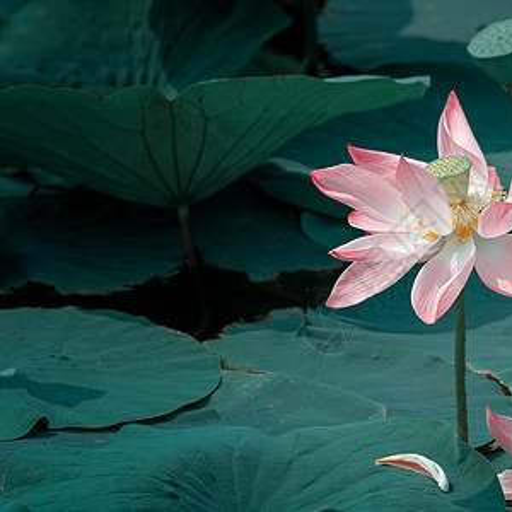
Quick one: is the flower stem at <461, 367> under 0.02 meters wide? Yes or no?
yes
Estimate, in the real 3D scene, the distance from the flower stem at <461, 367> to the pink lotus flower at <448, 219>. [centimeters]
About 11.9 centimeters apart.
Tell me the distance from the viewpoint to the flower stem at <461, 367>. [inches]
It's about 37.4 inches away.
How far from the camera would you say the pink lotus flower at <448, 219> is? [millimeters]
Its depth is about 895 millimeters.
